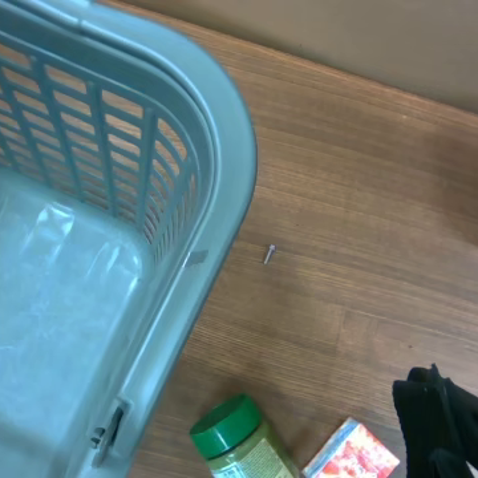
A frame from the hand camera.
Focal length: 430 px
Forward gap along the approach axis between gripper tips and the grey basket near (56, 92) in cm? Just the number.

21

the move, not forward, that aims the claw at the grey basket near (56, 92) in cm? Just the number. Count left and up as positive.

[8, 4]

